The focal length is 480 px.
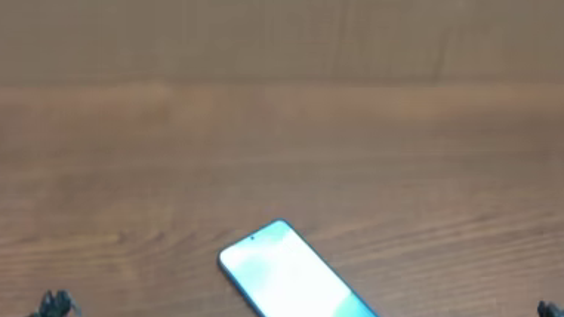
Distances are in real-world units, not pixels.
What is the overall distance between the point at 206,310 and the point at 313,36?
375mm

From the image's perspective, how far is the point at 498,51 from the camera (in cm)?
65.8

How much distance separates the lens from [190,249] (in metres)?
0.44

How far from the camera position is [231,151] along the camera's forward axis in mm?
544

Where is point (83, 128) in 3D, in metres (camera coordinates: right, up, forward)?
(-0.227, 0.035, 0.565)

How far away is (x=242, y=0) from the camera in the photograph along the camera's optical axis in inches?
22.97

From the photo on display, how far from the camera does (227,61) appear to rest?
634mm

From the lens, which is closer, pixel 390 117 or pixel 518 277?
pixel 518 277

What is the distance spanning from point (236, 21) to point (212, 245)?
29.2 centimetres

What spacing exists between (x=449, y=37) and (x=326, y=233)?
13.62 inches

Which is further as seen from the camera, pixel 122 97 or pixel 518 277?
pixel 122 97

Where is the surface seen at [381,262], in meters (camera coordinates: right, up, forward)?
(0.091, -0.096, 0.437)

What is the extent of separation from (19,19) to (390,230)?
48.4cm

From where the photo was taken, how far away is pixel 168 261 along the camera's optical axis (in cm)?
43.1

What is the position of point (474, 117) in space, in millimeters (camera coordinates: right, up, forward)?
(249, 53, 610)

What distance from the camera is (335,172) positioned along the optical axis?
0.52 meters

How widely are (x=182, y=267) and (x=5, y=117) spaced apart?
0.31m

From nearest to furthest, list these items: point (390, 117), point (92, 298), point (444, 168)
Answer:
point (92, 298)
point (444, 168)
point (390, 117)

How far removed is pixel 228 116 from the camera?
59.3 centimetres

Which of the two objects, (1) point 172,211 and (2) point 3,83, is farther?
(2) point 3,83

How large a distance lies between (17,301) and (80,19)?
33.5 cm

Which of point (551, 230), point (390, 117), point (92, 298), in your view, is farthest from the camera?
point (390, 117)

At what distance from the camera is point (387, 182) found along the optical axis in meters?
0.52
